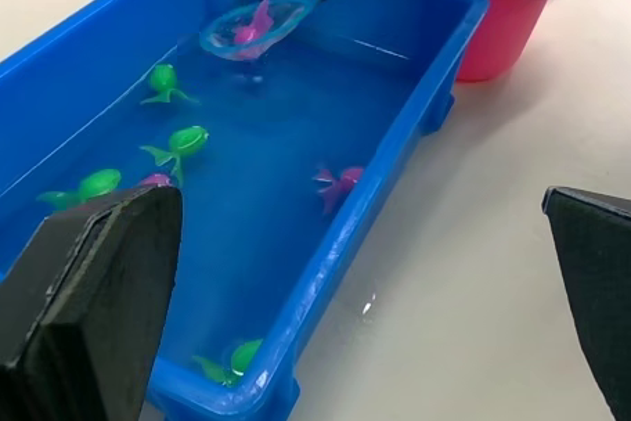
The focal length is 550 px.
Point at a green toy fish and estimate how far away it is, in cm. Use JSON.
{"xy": [100, 180], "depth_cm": 29.6}
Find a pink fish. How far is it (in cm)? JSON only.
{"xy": [334, 184], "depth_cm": 31.9}
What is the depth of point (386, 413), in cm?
25.7
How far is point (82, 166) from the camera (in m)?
0.302
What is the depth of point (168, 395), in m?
0.180
